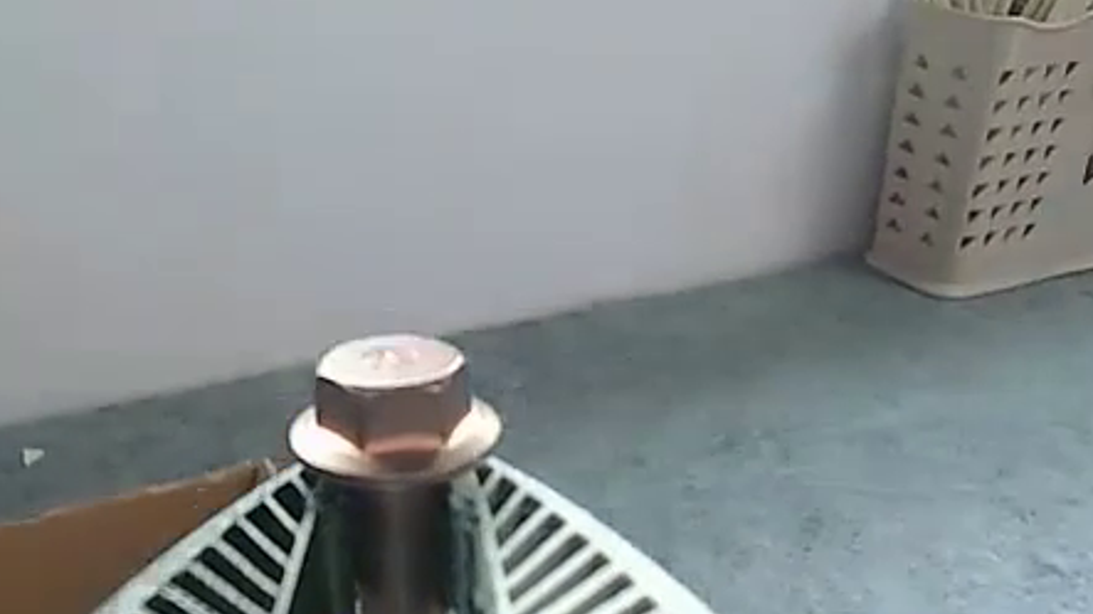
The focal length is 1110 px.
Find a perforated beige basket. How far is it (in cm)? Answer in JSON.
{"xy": [1017, 114], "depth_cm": 59.0}
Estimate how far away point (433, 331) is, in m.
0.579
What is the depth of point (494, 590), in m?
0.105
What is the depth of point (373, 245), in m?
0.542
